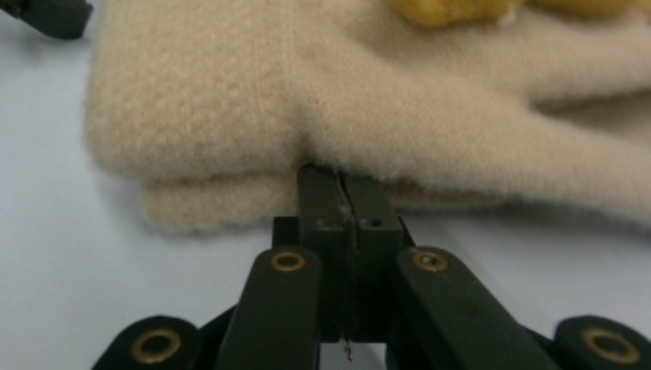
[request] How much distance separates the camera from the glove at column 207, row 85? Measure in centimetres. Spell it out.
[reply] ten centimetres
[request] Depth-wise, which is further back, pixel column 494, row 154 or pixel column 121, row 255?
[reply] pixel column 121, row 255
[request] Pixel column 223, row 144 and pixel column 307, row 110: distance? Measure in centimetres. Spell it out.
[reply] three centimetres
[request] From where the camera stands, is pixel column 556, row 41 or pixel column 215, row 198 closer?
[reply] pixel column 215, row 198
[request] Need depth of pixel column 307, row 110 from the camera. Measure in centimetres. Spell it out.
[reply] nine centimetres
